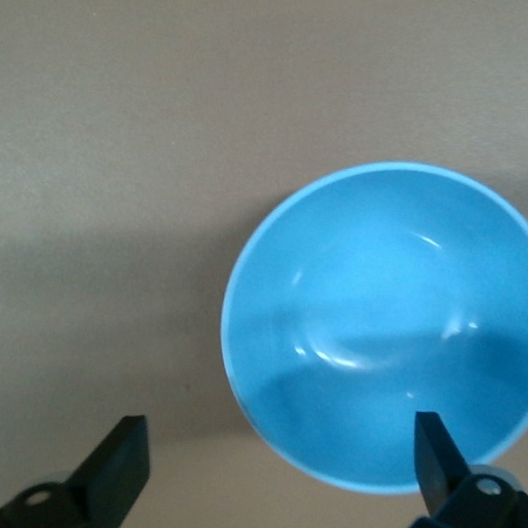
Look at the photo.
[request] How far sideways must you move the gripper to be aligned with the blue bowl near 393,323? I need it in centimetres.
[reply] From here, 5.2 centimetres right.
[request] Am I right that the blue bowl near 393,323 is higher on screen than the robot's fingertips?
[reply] Yes.
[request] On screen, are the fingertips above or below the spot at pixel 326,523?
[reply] The fingertips appear above the spot at pixel 326,523 in the picture.
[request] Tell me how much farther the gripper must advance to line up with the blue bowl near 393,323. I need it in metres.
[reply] 0.073 metres in the pointing direction.
